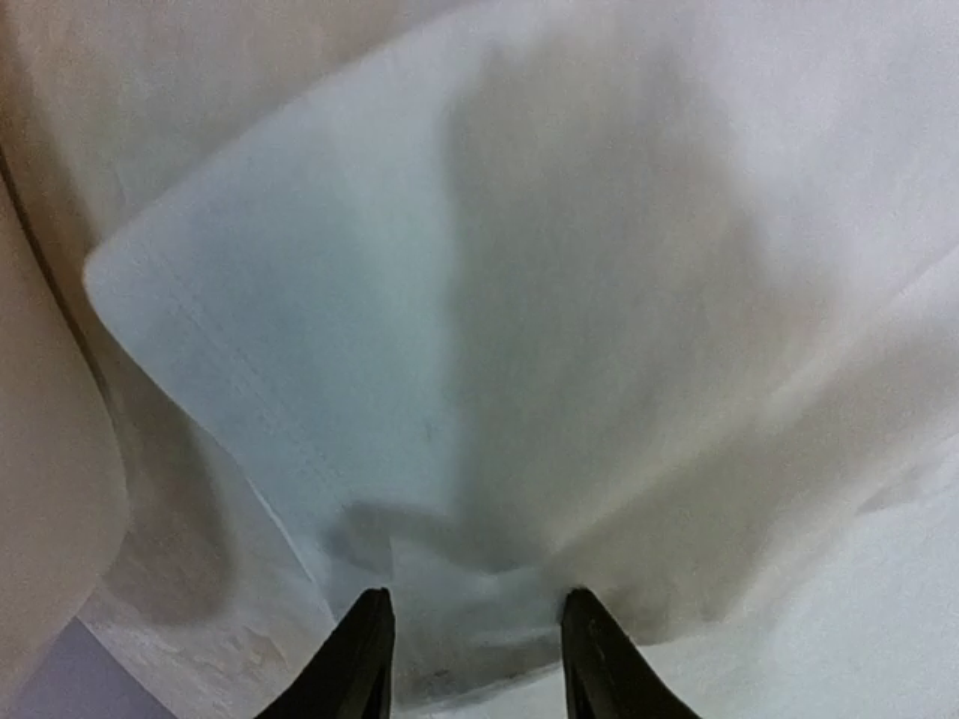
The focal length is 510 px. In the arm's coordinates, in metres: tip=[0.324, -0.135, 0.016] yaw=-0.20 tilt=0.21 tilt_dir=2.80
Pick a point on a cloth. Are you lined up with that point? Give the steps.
Cloth: pixel (571, 295)
Going straight down, the gripper lands at: (487, 580)
Offset right in the image ≈ 0.013 m
Offset up in the image ≈ 0.063 m
Image right, in the arm's axes = (cos(yaw), sin(yaw)) = (cos(-0.20), sin(-0.20)) = (0.980, -0.199)
Image up, in the arm's axes = (-sin(yaw), cos(yaw)) = (0.199, 0.980)
Move = offset right * image right + offset up * image up = 0.013 * (0.980, -0.199) + 0.063 * (0.199, 0.980) = (0.025, 0.059) m
New position = tip + move = (0.324, -0.135) + (0.025, 0.059) = (0.349, -0.076) m
Distance to move = sqrt(0.025^2 + 0.059^2) = 0.064 m
Lined up (within 0.02 m)? 0.064 >= 0.02, so no
